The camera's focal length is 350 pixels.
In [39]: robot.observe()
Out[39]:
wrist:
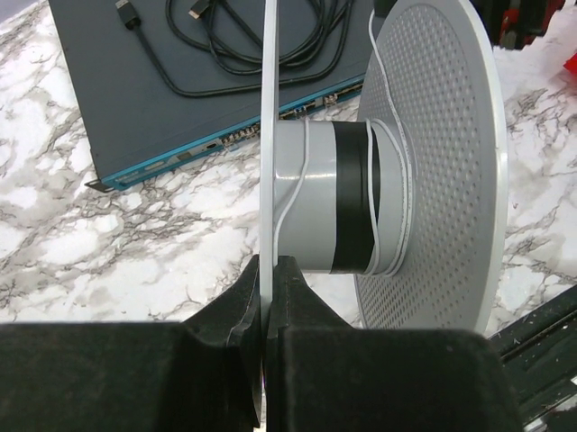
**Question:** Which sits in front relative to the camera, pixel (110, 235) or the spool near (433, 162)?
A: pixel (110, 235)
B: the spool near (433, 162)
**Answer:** B

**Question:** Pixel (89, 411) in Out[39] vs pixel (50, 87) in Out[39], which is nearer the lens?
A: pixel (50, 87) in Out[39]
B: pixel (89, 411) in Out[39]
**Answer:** B

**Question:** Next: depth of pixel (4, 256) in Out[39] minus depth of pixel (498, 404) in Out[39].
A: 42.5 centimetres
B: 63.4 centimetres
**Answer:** A

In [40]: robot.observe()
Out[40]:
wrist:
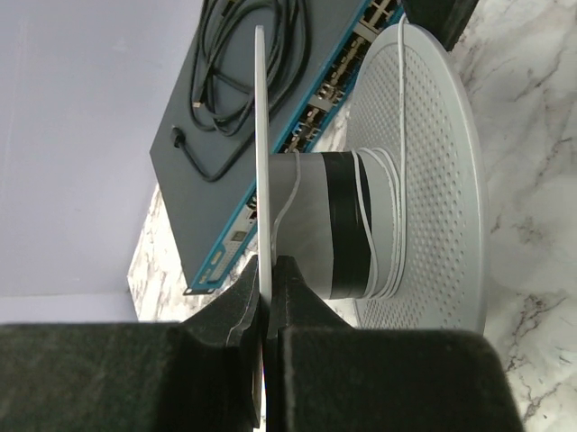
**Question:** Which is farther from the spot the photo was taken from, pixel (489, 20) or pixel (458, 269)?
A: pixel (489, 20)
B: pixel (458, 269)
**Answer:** A

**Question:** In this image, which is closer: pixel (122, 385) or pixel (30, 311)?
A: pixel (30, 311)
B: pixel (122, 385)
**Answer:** B

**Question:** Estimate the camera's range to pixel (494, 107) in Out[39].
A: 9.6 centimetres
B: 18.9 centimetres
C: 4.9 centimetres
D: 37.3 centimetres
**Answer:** A

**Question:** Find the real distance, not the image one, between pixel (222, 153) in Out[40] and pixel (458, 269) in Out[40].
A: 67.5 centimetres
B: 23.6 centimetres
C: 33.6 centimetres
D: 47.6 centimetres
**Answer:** C

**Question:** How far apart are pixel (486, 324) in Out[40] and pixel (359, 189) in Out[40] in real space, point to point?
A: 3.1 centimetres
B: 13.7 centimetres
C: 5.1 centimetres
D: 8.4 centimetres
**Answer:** B

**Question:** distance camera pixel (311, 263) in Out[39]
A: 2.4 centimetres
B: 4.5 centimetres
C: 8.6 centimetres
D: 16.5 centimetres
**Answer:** D

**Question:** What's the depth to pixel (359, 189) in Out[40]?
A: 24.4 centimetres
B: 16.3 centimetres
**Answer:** B

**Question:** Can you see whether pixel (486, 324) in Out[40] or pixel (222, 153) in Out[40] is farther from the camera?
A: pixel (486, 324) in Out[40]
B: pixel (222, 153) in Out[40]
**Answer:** B

